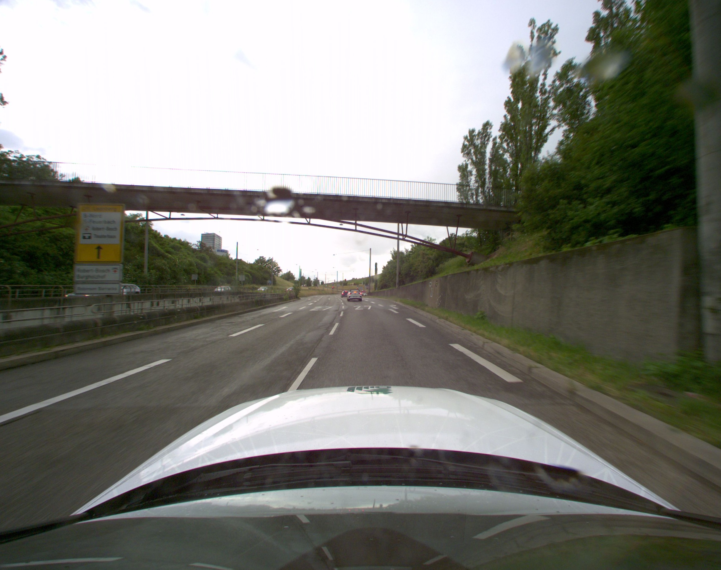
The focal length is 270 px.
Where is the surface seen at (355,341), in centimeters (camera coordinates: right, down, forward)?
(-29, 164, 767)

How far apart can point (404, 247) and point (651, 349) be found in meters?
40.9

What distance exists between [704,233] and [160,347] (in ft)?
36.1

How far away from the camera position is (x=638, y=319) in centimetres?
425

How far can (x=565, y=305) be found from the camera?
5.93 m

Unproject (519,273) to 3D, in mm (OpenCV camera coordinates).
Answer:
(4579, -290, 8033)

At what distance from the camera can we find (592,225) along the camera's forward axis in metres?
7.46

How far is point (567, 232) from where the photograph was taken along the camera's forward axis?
8.10 m

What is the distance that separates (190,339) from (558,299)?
10338 mm

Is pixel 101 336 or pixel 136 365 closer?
pixel 136 365

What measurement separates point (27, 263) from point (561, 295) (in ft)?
118

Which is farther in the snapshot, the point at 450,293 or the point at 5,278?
the point at 5,278

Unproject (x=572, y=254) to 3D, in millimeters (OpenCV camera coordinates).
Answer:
(4514, -627, 5879)

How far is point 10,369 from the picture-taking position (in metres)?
5.65

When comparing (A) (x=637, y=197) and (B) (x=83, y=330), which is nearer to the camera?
(A) (x=637, y=197)

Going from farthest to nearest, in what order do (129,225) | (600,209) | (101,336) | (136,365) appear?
(129,225)
(101,336)
(600,209)
(136,365)

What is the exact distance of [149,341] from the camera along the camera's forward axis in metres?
8.41

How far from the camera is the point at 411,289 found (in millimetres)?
27278

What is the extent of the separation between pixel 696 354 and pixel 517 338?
8.87ft

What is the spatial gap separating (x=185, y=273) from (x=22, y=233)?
2755 cm

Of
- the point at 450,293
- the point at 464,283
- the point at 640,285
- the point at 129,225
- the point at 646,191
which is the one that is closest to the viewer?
the point at 640,285

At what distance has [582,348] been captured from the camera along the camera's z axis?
5194 millimetres

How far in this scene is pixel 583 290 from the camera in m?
5.44
